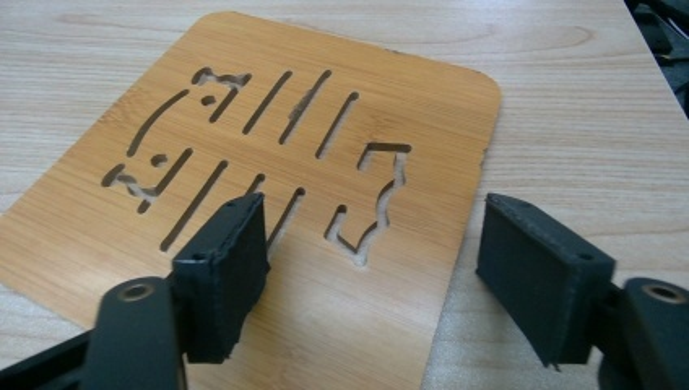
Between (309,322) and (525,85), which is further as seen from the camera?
(525,85)

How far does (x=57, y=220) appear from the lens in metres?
0.12

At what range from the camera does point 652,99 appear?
13.6 cm

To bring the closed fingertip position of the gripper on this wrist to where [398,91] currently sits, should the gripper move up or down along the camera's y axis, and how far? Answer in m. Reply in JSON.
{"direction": "up", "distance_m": 0.048}

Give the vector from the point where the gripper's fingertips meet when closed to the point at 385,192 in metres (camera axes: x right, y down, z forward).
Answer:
(0.006, -0.007, 0.008)

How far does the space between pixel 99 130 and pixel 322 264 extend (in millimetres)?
105

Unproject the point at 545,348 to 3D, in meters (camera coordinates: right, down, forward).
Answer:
(0.039, 0.030, 0.068)

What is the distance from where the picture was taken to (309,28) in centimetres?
16.7

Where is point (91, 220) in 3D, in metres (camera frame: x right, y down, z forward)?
(-0.084, 0.008, 0.117)

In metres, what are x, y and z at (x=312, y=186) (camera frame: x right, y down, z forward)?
(-0.010, -0.003, 0.121)

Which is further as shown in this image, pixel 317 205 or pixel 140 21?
pixel 140 21

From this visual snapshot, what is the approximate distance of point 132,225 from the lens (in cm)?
11.6

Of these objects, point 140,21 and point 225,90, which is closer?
point 225,90

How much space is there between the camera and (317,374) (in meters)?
0.09

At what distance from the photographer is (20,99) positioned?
148mm

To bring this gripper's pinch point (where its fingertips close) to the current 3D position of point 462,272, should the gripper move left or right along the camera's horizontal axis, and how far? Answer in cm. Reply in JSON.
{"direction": "right", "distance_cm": 2.6}

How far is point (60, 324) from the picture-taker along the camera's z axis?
99mm

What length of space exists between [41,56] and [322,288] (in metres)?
0.17

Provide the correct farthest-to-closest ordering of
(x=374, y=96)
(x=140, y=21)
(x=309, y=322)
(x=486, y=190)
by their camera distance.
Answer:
(x=140, y=21)
(x=374, y=96)
(x=486, y=190)
(x=309, y=322)

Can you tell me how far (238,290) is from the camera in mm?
72

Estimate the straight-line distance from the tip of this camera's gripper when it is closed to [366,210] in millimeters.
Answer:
3

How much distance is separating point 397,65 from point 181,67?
0.306 ft

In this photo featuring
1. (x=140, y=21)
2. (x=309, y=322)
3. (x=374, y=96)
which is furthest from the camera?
(x=140, y=21)

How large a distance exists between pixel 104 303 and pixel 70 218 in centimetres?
7.7

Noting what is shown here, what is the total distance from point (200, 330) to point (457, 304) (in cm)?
6.8

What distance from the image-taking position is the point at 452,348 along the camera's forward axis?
93 mm

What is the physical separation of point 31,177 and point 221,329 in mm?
114
